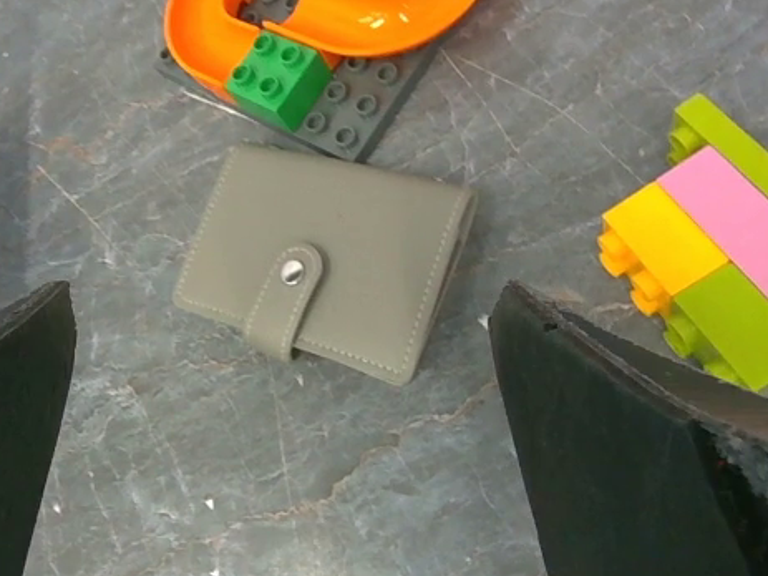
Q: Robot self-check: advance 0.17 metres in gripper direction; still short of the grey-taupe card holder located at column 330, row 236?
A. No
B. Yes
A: A
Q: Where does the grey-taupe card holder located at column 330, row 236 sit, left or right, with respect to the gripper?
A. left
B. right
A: B
